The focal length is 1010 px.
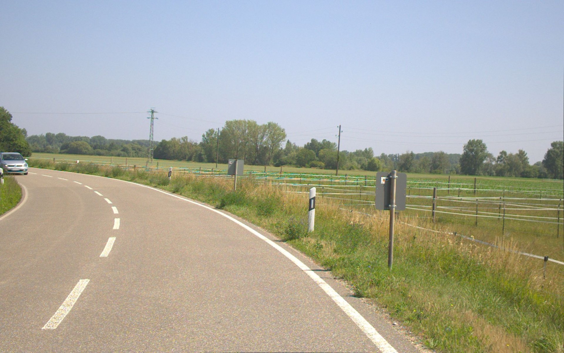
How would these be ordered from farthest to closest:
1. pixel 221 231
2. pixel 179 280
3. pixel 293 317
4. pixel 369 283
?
pixel 221 231, pixel 179 280, pixel 369 283, pixel 293 317

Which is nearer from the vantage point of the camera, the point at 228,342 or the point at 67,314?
the point at 228,342

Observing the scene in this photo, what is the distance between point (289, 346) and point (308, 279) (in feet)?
14.5

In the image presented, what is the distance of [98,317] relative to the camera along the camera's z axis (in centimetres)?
970

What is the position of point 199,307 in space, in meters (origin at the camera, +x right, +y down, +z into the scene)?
(-0.83, 1.37, 10.34)

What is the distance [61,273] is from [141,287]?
191 cm

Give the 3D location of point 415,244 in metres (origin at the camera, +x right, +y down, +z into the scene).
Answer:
(2.42, 1.26, 17.96)

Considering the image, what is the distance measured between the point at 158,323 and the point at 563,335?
3773mm

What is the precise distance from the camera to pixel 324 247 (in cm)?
1641

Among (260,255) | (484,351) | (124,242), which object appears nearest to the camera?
(484,351)

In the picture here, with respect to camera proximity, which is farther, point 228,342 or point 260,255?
point 260,255

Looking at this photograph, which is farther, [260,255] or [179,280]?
[260,255]

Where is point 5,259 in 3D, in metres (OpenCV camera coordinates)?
(-4.15, 1.30, 15.22)

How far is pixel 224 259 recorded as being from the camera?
15.1 m

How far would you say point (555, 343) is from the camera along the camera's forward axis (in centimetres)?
848

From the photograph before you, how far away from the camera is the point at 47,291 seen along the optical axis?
38.2ft

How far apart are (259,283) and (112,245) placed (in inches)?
231

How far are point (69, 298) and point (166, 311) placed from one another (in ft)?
4.97

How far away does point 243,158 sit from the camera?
3195 cm

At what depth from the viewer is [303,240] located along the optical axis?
18.0 meters

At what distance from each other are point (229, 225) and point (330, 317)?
42.1 feet

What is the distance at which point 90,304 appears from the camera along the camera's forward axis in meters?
10.6

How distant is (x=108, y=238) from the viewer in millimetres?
18980
